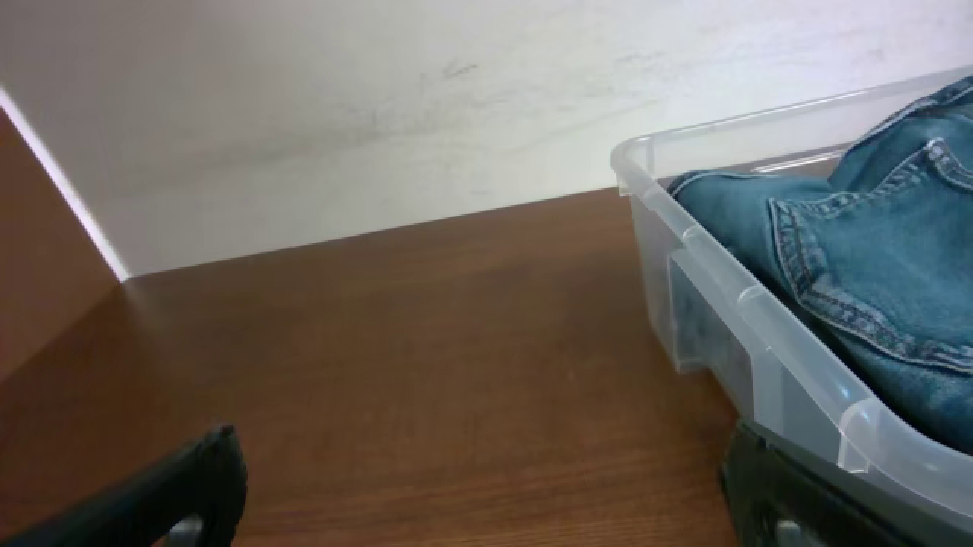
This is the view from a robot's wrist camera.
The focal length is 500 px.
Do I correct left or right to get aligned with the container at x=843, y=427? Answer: Right, as far as I can tell.
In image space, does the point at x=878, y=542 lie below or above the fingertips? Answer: In the shot, the point at x=878, y=542 is below the fingertips.
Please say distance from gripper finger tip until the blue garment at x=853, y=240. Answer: Around 240 millimetres to the blue garment.
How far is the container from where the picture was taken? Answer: Roughly 130 millimetres from the viewpoint.
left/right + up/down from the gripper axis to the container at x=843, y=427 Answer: Go 95 millimetres to the right and 21 millimetres down.
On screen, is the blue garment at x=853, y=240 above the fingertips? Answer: Yes.
